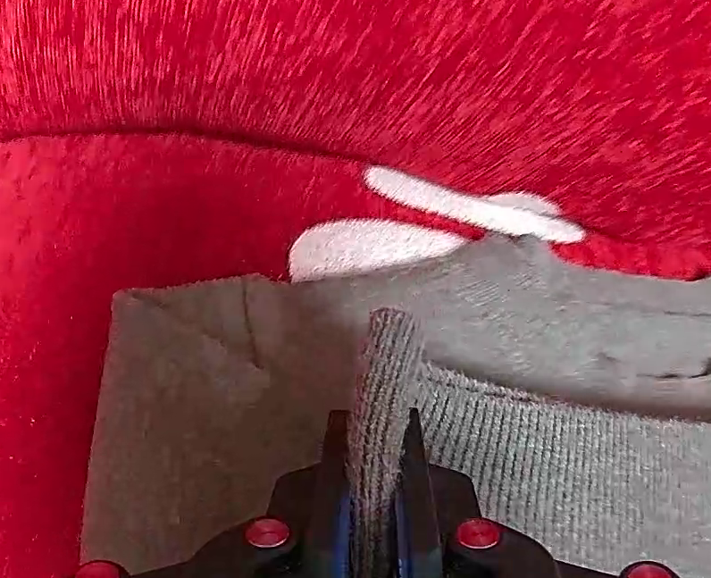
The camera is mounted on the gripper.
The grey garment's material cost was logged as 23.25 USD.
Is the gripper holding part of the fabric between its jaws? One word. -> Yes
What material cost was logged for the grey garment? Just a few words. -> 23.25 USD
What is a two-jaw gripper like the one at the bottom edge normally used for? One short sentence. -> It's used to grasp and move objects.
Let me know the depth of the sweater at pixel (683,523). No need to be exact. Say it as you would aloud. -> Fourteen centimetres
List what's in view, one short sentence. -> A grey knit garment, a red fuzzy fabric with white shapes on it, and a black gripper with red round caps.
